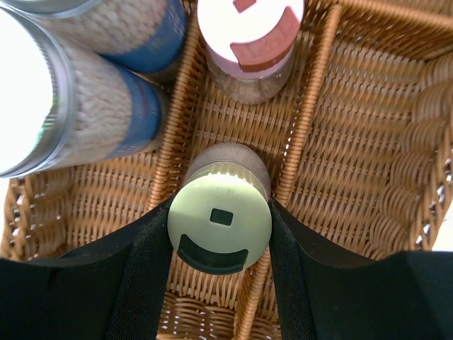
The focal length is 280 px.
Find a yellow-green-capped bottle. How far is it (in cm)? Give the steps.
Pixel: (219, 219)
Endpoints: (170, 208), (268, 208)
Apparent size = 268 - 170 = 98 px
Actual size: about 4.3 cm
Depth = focal length * actual size / apparent size = 280 * 4.3 / 98 = 12.3 cm
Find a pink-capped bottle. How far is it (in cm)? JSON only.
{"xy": [250, 31], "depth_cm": 12.0}
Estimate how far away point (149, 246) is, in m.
0.101
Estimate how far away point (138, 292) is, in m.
0.090
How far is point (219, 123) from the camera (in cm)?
23.4
